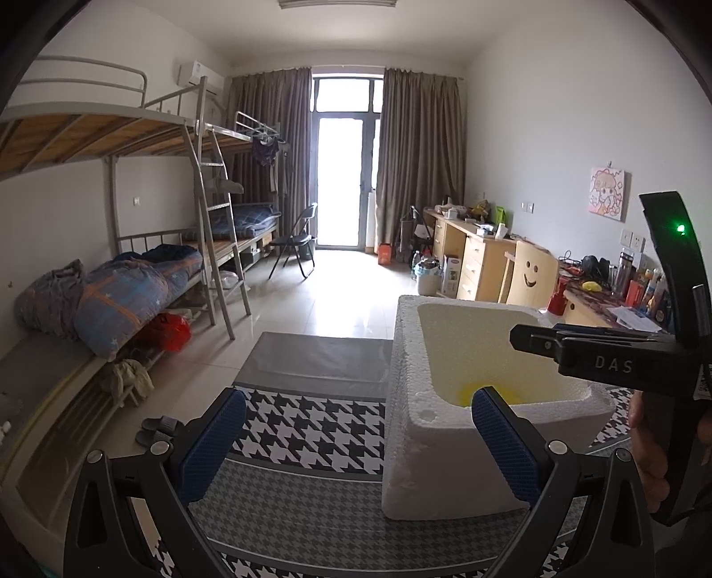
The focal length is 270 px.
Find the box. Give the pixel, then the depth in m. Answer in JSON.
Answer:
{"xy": [444, 457], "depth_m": 0.146}

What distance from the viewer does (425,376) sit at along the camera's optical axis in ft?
0.56

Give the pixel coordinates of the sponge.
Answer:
(467, 394)

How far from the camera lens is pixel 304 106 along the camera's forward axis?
2.81 meters

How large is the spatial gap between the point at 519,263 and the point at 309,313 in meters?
1.55

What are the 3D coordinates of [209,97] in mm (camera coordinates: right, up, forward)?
(-1907, 2719, 2316)

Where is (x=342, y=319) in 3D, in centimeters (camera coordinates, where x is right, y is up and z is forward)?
(-11.8, -7.6, 209.3)

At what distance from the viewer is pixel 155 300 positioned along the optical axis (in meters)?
0.97

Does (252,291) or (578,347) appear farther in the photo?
(252,291)

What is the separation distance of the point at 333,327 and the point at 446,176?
104.51 inches

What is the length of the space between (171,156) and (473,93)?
144.62 inches

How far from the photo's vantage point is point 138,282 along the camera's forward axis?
897 mm

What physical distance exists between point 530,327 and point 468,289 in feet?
6.30

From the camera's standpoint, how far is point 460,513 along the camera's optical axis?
0.20 meters

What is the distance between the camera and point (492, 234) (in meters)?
1.70

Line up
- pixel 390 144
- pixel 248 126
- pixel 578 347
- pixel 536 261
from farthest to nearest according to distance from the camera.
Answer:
pixel 390 144
pixel 248 126
pixel 536 261
pixel 578 347

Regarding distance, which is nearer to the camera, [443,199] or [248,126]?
[248,126]

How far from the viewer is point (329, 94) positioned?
9.451 ft

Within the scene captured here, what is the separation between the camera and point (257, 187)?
3.26 m
